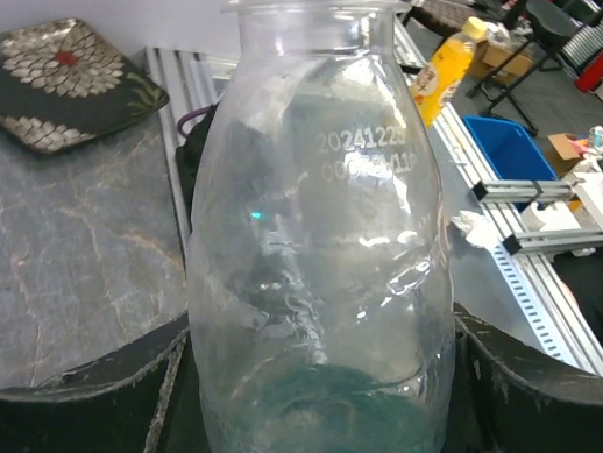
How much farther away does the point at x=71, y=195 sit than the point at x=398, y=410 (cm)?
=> Around 43.6 centimetres
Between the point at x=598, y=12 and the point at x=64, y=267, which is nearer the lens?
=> The point at x=64, y=267
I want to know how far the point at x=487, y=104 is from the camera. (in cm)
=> Around 268.7 centimetres
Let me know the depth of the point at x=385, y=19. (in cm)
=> Around 8.1 centimetres
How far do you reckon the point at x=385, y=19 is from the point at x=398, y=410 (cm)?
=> Around 7.1 centimetres
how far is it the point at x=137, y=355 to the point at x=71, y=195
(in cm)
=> Around 48.7 centimetres
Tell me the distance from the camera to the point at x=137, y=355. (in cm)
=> Around 8.8 centimetres
